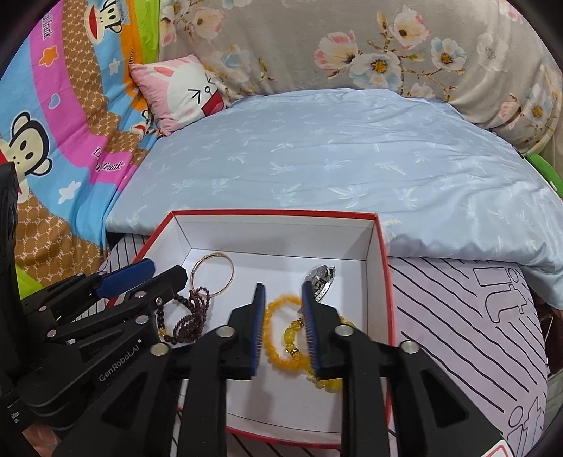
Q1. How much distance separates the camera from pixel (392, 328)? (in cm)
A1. 11.3

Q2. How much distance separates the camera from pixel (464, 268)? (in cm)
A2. 19.3

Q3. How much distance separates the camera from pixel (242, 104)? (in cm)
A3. 73.3

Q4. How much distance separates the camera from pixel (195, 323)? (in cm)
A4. 18.9

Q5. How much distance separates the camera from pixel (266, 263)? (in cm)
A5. 24.6

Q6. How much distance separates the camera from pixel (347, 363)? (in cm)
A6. 6.3

